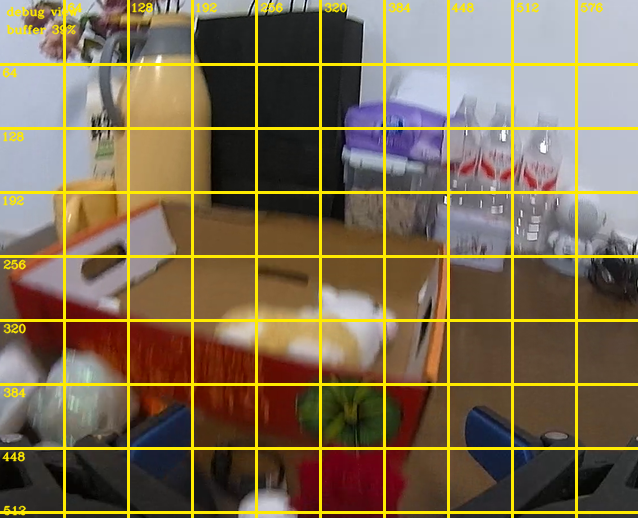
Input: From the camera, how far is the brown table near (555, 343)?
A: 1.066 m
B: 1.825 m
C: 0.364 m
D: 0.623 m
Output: C
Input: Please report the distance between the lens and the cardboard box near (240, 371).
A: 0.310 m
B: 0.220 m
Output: B
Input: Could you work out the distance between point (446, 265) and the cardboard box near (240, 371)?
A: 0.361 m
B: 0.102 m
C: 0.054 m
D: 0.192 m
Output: D
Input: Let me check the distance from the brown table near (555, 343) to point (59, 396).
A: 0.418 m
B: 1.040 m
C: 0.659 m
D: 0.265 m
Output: A
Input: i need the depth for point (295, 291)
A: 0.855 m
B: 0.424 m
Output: B
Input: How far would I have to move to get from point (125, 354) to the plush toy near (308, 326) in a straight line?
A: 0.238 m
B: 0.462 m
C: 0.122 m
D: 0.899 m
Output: C
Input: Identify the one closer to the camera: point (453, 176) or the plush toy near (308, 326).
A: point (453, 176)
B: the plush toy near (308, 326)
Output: B
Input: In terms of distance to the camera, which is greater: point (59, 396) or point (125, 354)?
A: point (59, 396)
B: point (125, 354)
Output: B
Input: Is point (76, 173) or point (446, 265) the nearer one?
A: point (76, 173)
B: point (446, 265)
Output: B
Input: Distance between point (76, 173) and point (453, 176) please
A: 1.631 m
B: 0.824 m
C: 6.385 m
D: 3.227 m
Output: B
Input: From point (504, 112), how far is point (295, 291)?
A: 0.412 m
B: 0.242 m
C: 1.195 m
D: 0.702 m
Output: A
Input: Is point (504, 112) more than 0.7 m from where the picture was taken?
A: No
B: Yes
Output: A
